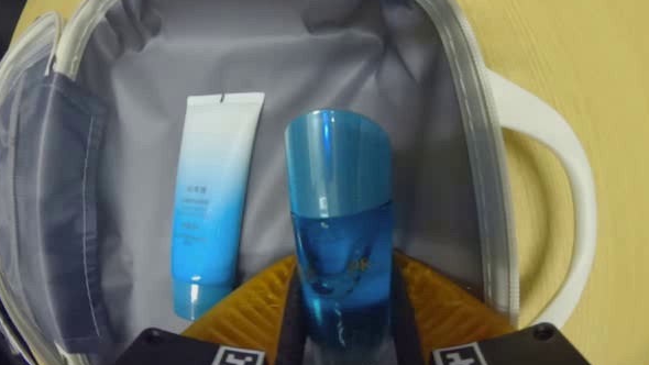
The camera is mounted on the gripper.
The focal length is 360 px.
**Estimate the distance from the camera to the white loop handle at pixel (559, 205). Answer in inches. Reply in plain English.**
In camera coordinates, the white loop handle at pixel (559, 205) has a depth of 6.7 in.

**Pixel (583, 184) or pixel (264, 219): which one is farther away from the camera? Reply in plain English.**
Of pixel (583, 184) and pixel (264, 219), the more distant from the viewpoint is pixel (264, 219).

**How far away does the blue-and-white squeeze tube at pixel (210, 205) sit from the point where this was shot? Answer in inches. Reply in plain English.**
Looking through the camera, the blue-and-white squeeze tube at pixel (210, 205) is about 6.8 in away.

**Please tell me the depth of pixel (150, 301) as seen from the camera. Answer in inches. Reply in plain English.**
The picture puts pixel (150, 301) at a depth of 7.1 in.

**Depth to pixel (151, 264), please. Answer in inches. Reply in plain English.**
As far as I can tell, pixel (151, 264) is 7.3 in from the camera.

**What's the distance from my viewpoint to pixel (149, 263)? Answer in inches. Reply in plain English.**
Along the camera's viewing axis, pixel (149, 263) is 7.3 in out.

**Report the depth value at pixel (156, 144). Answer in inches. Reply in plain English.**
As far as I can tell, pixel (156, 144) is 7.7 in from the camera.

